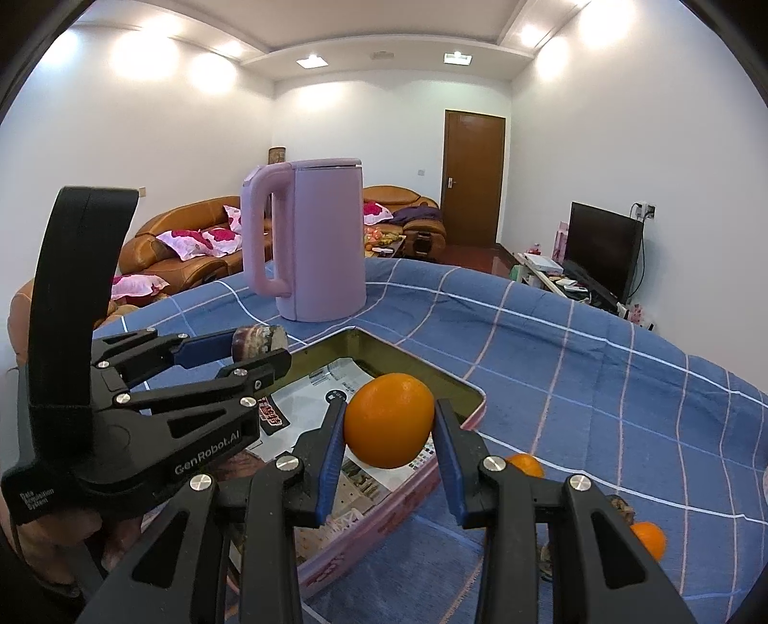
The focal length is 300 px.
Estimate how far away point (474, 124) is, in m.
3.270
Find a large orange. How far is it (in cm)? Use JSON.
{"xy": [390, 414], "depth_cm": 10.3}
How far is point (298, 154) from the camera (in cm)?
371.3
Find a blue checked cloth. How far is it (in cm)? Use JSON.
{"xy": [585, 390], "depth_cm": 25.9}
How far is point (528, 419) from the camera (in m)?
0.236
